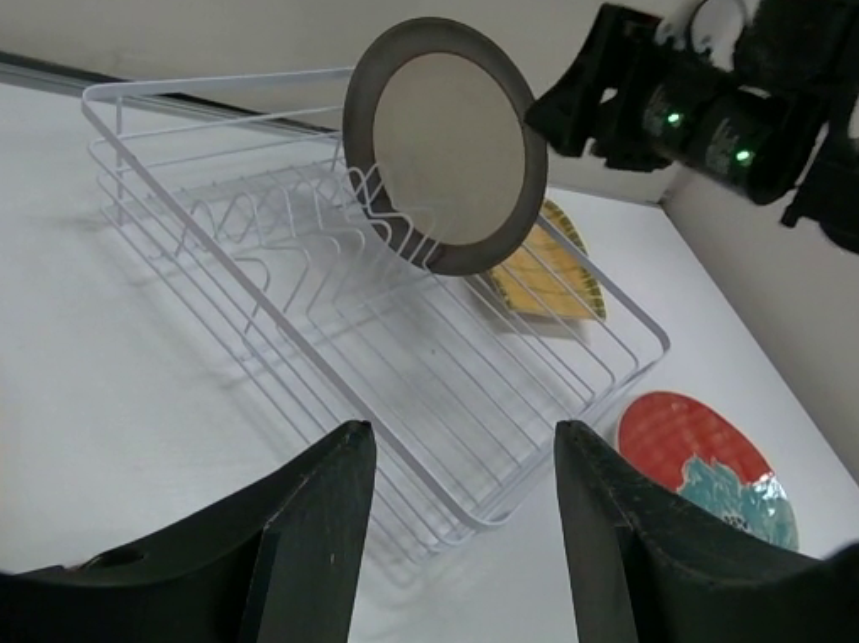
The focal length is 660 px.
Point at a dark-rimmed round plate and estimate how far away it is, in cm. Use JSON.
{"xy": [446, 162], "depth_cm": 58.2}
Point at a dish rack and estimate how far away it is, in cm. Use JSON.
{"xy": [237, 206], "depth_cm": 59.4}
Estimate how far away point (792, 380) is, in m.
0.926
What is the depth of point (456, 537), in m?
0.481
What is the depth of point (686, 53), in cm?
39.3
